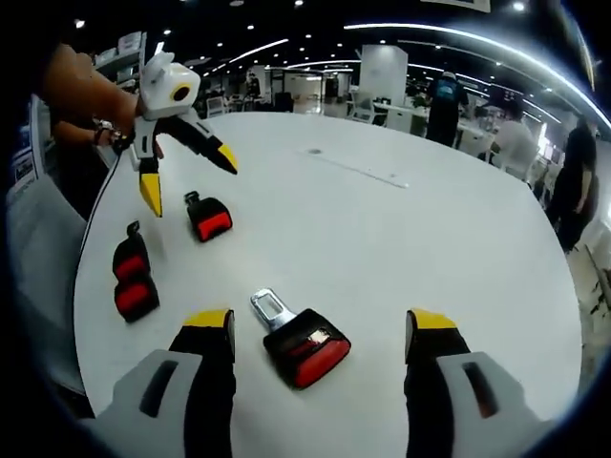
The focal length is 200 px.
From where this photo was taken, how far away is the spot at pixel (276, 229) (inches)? ~10.8 inches
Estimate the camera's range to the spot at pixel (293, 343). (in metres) ~0.125 metres
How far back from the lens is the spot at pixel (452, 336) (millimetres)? ~64 millimetres
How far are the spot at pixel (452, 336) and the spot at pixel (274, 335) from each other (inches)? ~4.6 inches
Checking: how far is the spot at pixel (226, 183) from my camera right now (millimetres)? ~392 millimetres
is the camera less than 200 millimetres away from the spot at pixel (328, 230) no
